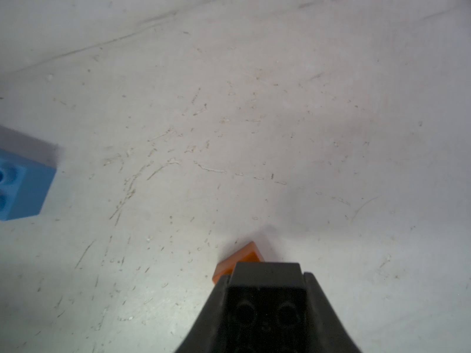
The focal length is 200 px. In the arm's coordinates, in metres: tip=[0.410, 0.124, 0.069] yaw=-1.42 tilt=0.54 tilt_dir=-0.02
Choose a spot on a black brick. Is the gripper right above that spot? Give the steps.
Black brick: at (267, 302)
Spot straight below the gripper: (266, 285)
Offset right in the image: about -0.001 m
Offset up in the image: about 0.001 m
Image right, in the arm's axes = (cos(yaw), sin(yaw)) = (cos(-1.42), sin(-1.42)) = (0.150, -0.989)
Image up, in the arm's axes = (-sin(yaw), cos(yaw)) = (0.989, 0.150)
Move = offset right * image right + offset up * image up = -0.001 * (0.150, -0.989) + 0.001 * (0.989, 0.150) = (0.001, 0.001) m
Goal = tip + move = (0.410, 0.124) + (0.001, 0.001) = (0.411, 0.125) m
Length of the move = sqrt(0.001^2 + 0.001^2) = 0.001 m
Lined up (within 0.02 m)? 0.001 < 0.02, so yes
